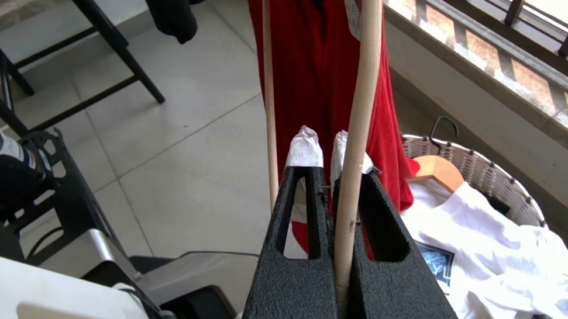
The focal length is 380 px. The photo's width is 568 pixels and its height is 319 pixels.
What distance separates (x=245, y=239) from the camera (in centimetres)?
100.6

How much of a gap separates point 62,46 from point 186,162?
28.30 inches

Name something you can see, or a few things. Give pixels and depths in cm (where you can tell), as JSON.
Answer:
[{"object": "laundry basket", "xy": [479, 171], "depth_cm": 65.2}, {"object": "dark stool", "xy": [5, 62], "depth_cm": 127.4}, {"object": "wooden hanger", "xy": [434, 171]}, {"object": "white T-shirt", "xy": [496, 262], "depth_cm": 52.7}, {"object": "garment", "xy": [316, 34]}]

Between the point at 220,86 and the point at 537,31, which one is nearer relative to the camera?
the point at 537,31

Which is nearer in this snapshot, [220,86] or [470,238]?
[470,238]

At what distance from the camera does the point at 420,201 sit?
64.0cm

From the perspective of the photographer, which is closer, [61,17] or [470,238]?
[470,238]

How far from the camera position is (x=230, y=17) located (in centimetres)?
152.0

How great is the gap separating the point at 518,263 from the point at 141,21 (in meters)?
1.53

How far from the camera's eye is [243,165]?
1.13 m

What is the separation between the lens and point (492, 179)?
25.00 inches

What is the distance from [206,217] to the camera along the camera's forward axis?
1.06m

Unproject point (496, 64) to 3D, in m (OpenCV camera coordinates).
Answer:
(0.471, -0.211, 0.817)

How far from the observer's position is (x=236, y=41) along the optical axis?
143.5cm

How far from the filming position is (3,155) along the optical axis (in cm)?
49.3

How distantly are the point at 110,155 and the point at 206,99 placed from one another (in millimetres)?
358

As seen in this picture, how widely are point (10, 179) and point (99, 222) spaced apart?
131 millimetres

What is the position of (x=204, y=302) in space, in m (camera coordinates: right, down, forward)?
(-0.143, 0.257, 0.683)
